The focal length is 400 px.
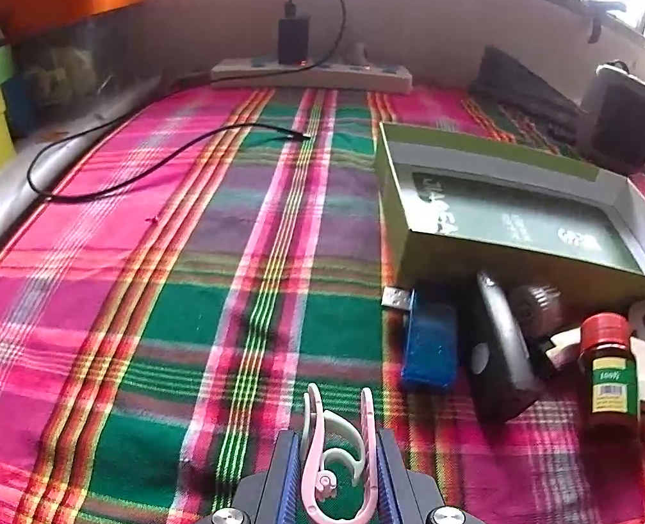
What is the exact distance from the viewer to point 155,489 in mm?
118

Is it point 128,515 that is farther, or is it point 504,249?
point 504,249

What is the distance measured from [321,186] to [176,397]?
17.7 centimetres

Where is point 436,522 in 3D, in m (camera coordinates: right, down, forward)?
(0.023, 0.051, 0.064)

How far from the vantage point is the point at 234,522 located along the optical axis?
6.6 centimetres

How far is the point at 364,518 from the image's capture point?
0.310 feet

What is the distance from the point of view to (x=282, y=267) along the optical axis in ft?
0.69

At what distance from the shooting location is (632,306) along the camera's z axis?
0.19 meters

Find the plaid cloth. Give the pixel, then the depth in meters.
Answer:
(218, 264), 0.211 meters

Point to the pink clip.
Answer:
(337, 469)

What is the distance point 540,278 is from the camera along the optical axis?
0.19 m

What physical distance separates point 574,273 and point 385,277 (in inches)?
4.17

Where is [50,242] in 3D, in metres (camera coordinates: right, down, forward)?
(-0.186, -0.023, 0.227)

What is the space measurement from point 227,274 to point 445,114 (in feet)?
1.18

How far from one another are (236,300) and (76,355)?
0.282ft

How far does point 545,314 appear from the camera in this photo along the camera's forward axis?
0.544 feet

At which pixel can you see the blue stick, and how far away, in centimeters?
[430, 348], 15.6 centimeters

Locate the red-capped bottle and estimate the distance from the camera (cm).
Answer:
(610, 373), 13.0 cm

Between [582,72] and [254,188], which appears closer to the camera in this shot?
[254,188]

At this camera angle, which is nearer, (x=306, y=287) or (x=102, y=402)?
(x=102, y=402)

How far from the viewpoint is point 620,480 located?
121 millimetres
